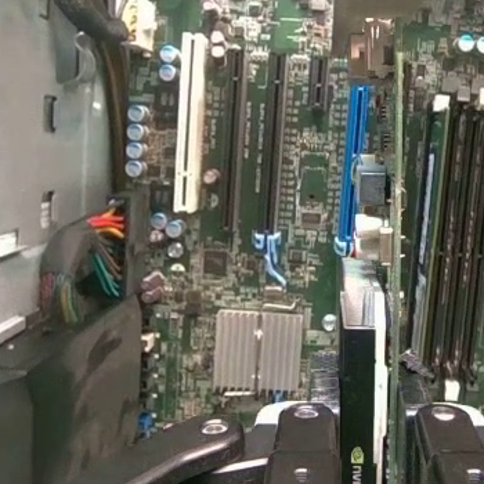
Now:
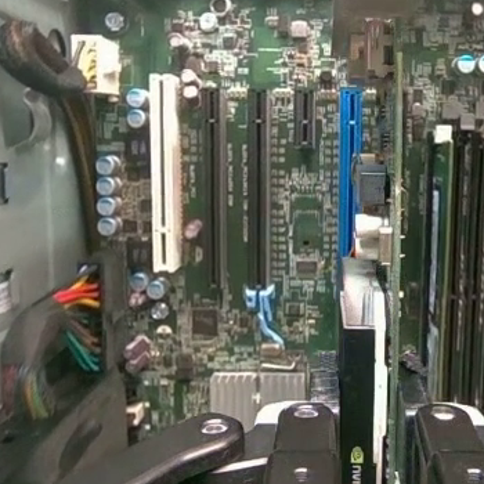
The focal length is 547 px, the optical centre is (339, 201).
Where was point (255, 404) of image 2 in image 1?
[256, 340]
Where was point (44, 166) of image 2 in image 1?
[84, 107]
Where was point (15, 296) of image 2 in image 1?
[55, 216]
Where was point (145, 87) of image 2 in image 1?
[177, 45]
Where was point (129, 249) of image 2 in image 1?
[152, 191]
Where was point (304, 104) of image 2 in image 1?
[319, 69]
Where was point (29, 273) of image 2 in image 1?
[67, 198]
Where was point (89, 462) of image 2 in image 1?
[109, 368]
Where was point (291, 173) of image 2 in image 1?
[302, 132]
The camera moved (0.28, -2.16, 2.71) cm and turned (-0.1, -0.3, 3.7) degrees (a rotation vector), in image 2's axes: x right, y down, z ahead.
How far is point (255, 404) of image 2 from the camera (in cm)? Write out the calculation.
Match in image 1: (256, 340)
Lens distortion: small
With the camera's turn undone = (256, 340) rotated by (0.1, 0.3, -3.7) degrees = (268, 344)
Disparity in y = 344 - 404 = -60 px
Pixels from centre = 344 - 201 = 143 px
Depth = (focal length * move down - pixels from centre * move ahead) / disparity = (547 * (-2.16) - 143 * 2.71) / (-60) = (-1181.52 - 387.53) / (-60) = -1569.05 / (-60) = 26.2 cm
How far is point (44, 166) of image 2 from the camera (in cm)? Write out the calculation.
Match in image 1: (84, 107)
Lens distortion: small
With the camera's turn undone = (84, 107) rotated by (0.1, 0.3, -3.7) degrees = (82, 123)
Disparity in y = 123 - 166 = -43 px
Pixels from centre = 123 - 201 = -78 px
Depth = (focal length * move down - pixels from centre * move ahead) / disparity = (547 * (-2.16) - (-78) * 2.71) / (-43) = (-1181.52 - (-211.38)) / (-43) = -970.14 / (-43) = 22.6 cm
